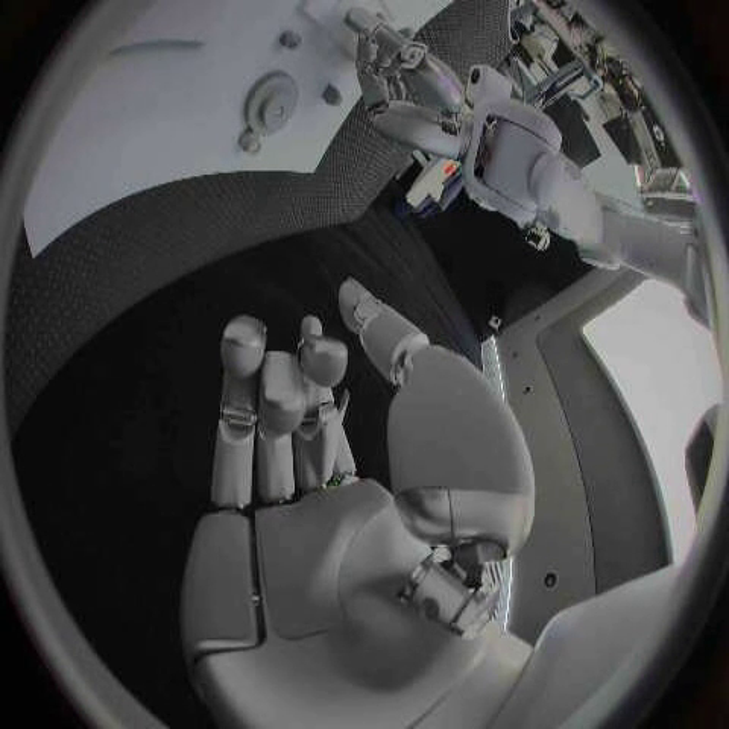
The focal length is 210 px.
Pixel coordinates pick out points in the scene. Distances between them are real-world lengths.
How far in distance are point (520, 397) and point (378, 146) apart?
2478mm

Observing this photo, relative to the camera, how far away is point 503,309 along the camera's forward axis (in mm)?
2392

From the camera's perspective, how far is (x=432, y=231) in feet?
7.41

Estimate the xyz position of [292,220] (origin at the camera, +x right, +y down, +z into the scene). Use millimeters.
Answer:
(-143, -248, 388)

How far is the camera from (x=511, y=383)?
208.5cm

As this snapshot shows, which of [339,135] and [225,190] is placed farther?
[339,135]

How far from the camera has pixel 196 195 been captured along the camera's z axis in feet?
0.53

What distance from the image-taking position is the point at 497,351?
96.04 inches

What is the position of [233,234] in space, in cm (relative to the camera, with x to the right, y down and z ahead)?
(-20.4, -16.9, 27.2)

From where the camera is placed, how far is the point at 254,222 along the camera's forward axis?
0.29m

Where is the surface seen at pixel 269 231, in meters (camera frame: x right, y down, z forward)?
(-0.177, -0.212, 0.353)

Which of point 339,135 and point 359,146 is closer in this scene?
point 339,135

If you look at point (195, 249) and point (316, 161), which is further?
point (316, 161)

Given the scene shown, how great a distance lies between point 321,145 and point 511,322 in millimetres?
3149

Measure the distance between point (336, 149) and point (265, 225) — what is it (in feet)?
0.56

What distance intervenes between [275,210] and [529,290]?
3111 millimetres

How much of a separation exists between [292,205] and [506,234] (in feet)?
8.69

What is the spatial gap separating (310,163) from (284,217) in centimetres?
11.2

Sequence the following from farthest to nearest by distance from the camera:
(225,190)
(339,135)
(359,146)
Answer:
(359,146) > (339,135) > (225,190)

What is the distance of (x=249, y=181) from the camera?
0.21 m

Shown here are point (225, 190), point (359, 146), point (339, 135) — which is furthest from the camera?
point (359, 146)

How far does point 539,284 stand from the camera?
203.4cm

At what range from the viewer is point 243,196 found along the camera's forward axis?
0.747ft
